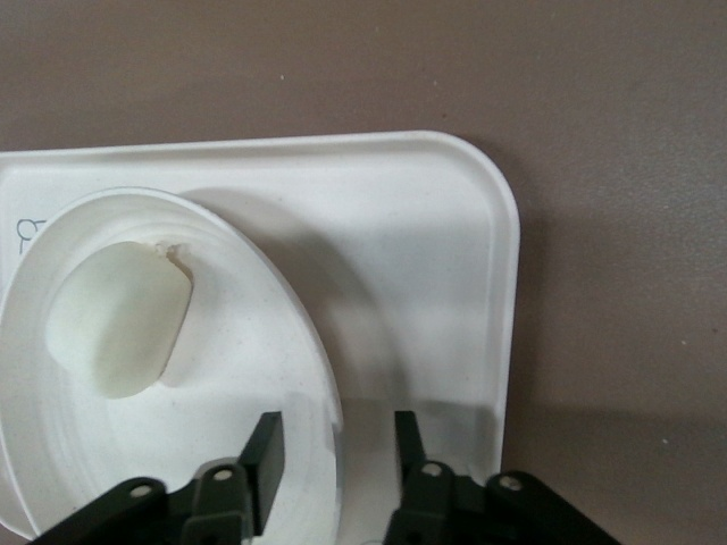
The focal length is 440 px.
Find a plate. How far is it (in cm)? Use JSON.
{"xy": [249, 375], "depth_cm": 19.7}
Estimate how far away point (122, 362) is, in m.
0.174
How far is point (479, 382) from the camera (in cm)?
15.8
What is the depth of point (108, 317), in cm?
16.8
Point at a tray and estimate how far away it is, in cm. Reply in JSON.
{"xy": [419, 250], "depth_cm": 16.3}
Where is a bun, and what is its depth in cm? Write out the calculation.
Pixel: (119, 318)
Edges: (86, 385), (148, 245)
Size in the image = √((148 - 86)² + (385 - 245)²) = 153 px
Real size ≈ 6.2 cm
Distance from the camera = focal length · real size / size in the image = 440 · 6.2 / 153 = 17.8 cm
